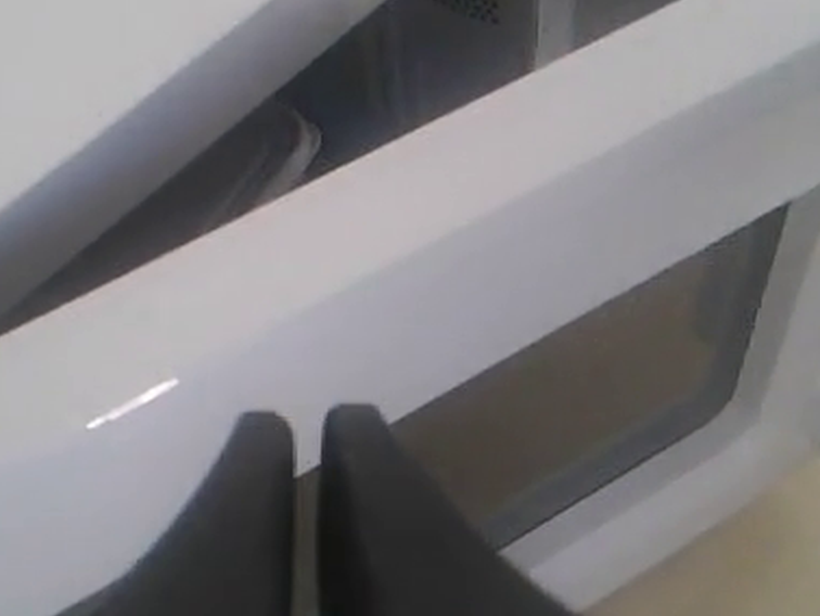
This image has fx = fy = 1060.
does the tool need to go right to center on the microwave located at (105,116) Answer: No
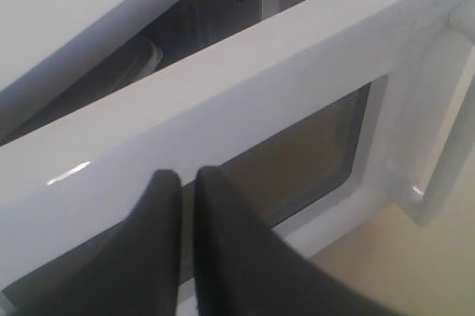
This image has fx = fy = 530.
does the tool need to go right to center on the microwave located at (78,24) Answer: No
